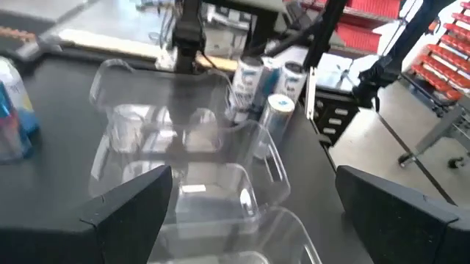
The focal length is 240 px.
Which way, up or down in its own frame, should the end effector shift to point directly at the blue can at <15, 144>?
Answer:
down
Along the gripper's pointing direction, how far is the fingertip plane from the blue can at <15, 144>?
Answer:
248 mm
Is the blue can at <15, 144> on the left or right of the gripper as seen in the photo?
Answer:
left
